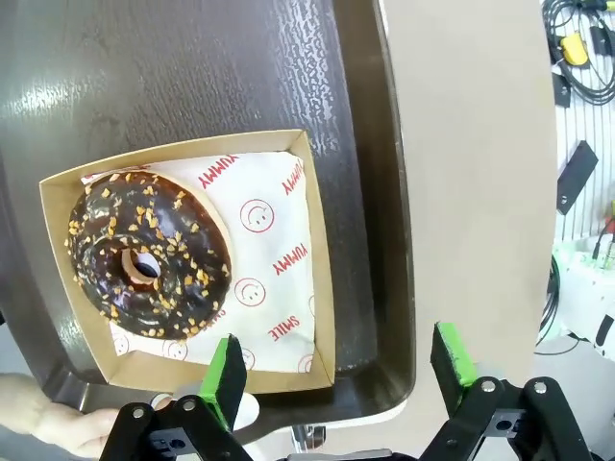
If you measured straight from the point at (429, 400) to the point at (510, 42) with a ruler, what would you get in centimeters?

Looks like 54.7 centimeters.

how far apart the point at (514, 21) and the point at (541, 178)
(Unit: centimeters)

Just about 21.6 centimeters.

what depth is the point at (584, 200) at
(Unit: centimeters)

55.1 centimeters.

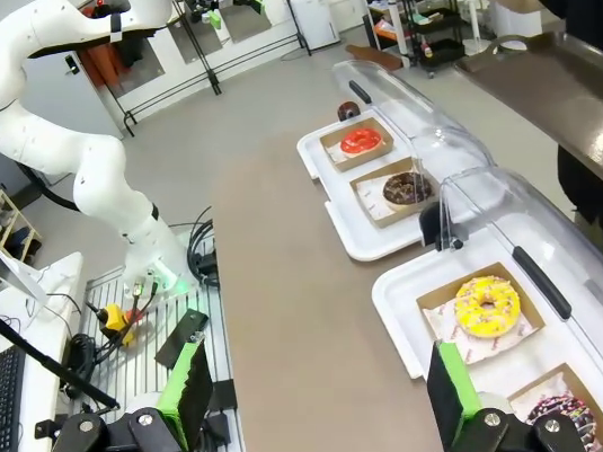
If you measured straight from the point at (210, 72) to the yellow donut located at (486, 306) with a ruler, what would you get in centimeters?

Looks like 397.5 centimeters.

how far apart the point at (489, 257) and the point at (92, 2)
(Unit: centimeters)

Just about 412.3 centimeters.

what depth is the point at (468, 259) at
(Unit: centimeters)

59.8 centimeters.

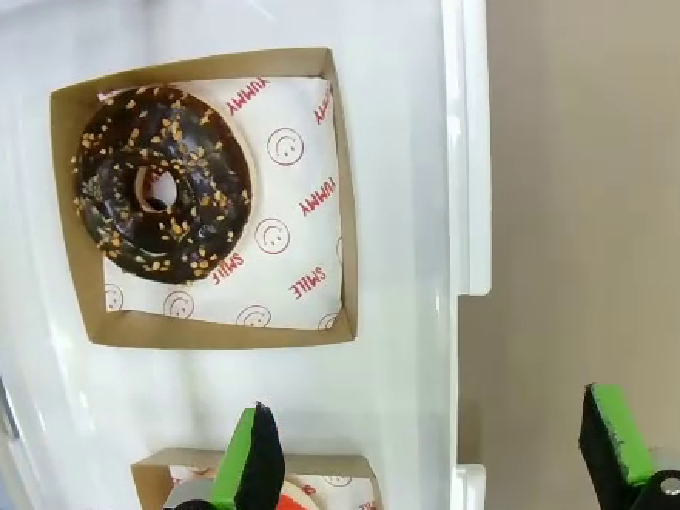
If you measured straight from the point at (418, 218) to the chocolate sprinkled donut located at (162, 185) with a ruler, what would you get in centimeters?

Looks like 12.1 centimeters.

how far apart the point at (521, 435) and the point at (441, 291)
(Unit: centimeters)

Just about 10.5 centimeters.

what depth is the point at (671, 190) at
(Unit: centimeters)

25.0 centimeters.

